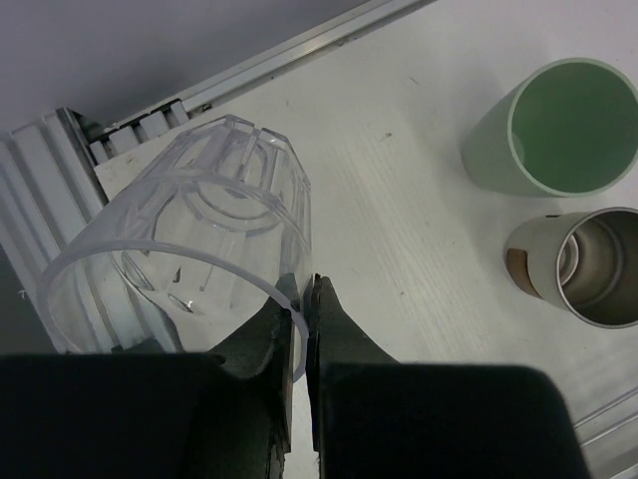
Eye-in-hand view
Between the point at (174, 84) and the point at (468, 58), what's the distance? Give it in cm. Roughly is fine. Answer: around 25 centimetres
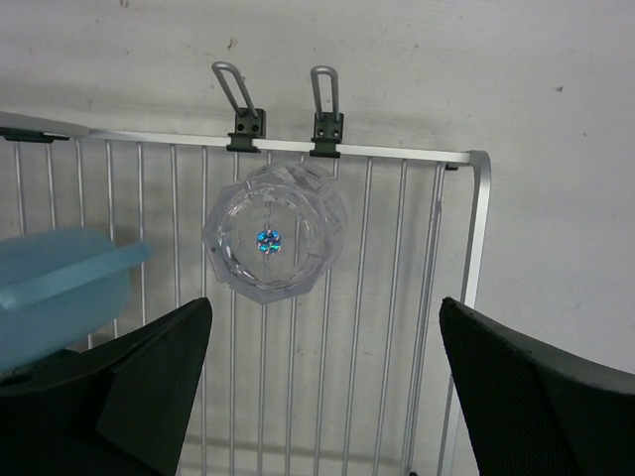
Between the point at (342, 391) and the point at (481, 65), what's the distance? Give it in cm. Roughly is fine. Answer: around 30 centimetres
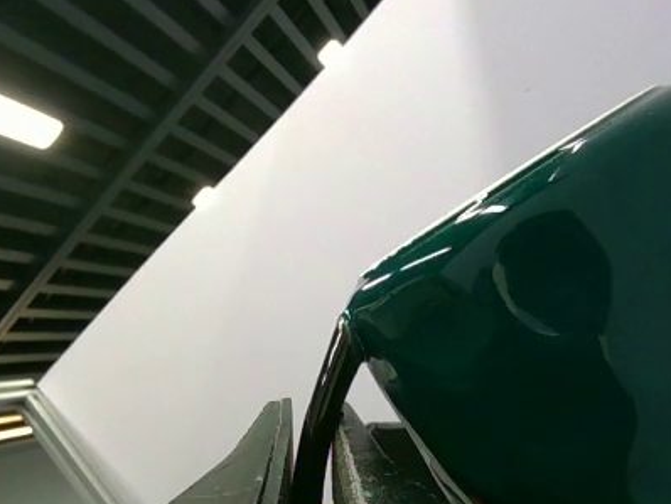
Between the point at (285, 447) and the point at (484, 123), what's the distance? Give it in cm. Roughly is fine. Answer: around 75 centimetres
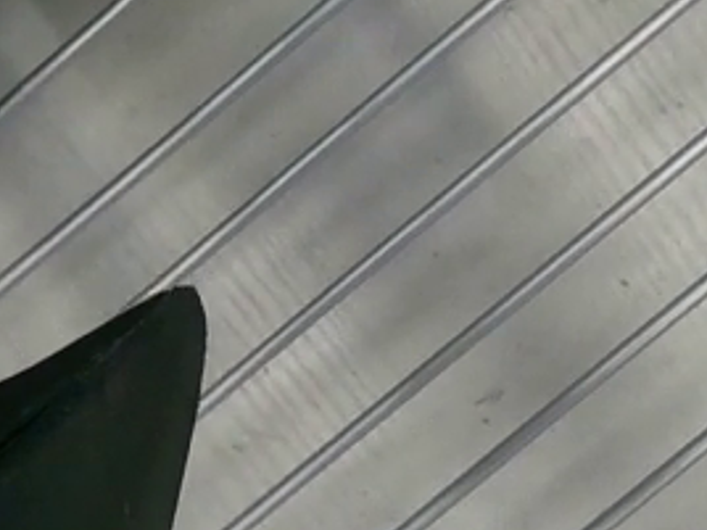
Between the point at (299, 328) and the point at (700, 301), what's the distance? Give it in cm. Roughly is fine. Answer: around 10 centimetres
